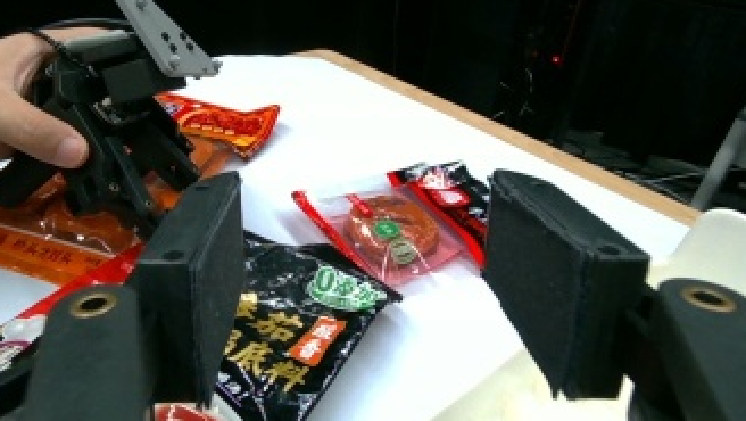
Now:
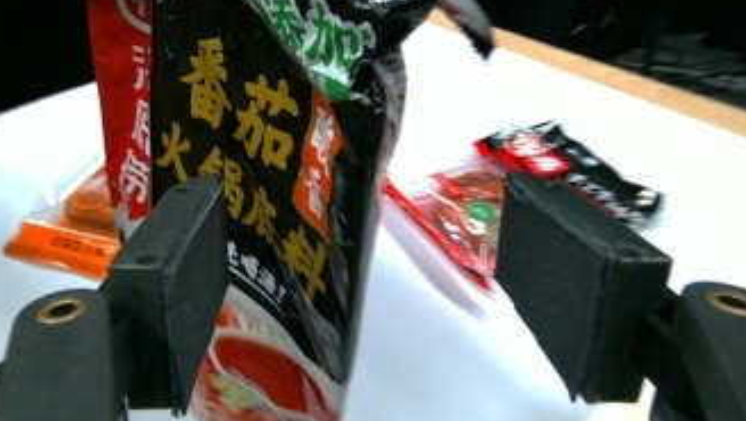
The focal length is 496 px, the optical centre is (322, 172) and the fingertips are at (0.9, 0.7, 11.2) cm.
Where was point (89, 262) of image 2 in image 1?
out of view
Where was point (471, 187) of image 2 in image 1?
[379, 208]
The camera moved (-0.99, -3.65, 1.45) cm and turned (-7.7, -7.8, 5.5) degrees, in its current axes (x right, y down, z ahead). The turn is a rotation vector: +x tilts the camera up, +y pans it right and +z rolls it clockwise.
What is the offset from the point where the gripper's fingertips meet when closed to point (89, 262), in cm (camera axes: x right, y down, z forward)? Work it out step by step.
Same point in image 1: out of view, so can't triangulate
Depth ≈ 32.1 cm
Right of the camera = (x - centre x) × depth / focal length = (89 - 322) × 32.1 / 496 = -15.1 cm
Down from the camera = (y - centre y) × depth / focal length = (262 - 172) × 32.1 / 496 = 5.8 cm
From the fingertips = (right, down, depth) - fingertips = (-15.1, 5.8, 32.1) - (0.9, 0.7, 11.2) = (-16.0, 5.1, 20.9) cm
Between the fingers? no
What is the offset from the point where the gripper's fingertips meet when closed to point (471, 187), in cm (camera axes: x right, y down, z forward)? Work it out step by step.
Same point in image 1: (379, 208)
Lens distortion: small
Corrected for the turn = (379, 208) rotated by (7.7, 7.8, -5.5) degrees = (449, 132)
Parallax in y = 132 - 187 = -55 px
Pixels from centre = 132 - 172 = -40 px
Depth = (focal length × move down - pixels from centre × move ahead) / parallax = (496 × (-3.65) - (-40) × 1.45) / (-55) = (-1810.4 - (-58)) / (-55) = -1752.4 / (-55) = 31.9 cm
Right of the camera = (x - centre x) × depth / focal length = (471 - 322) × 31.9 / 496 = 9.6 cm
Down from the camera = (y - centre y) × depth / focal length = (187 - 172) × 31.9 / 496 = 1.0 cm
From the fingertips = (right, down, depth) - fingertips = (9.6, 1.0, 31.9) - (0.9, 0.7, 11.2) = (8.7, 0.3, 20.7) cm
Between the fingers? no
